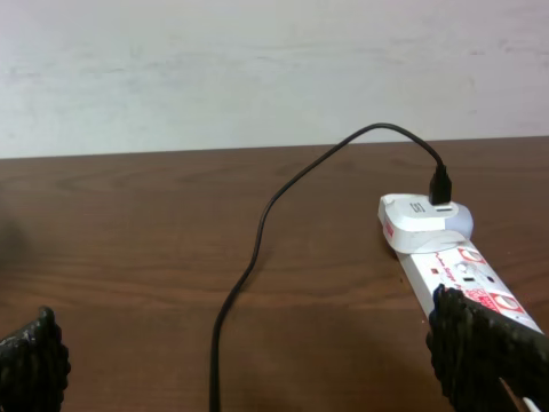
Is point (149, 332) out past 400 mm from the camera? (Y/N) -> N
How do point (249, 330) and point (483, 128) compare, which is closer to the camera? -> point (249, 330)
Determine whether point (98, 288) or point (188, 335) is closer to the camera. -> point (188, 335)
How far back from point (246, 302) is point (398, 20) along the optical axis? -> 202 mm
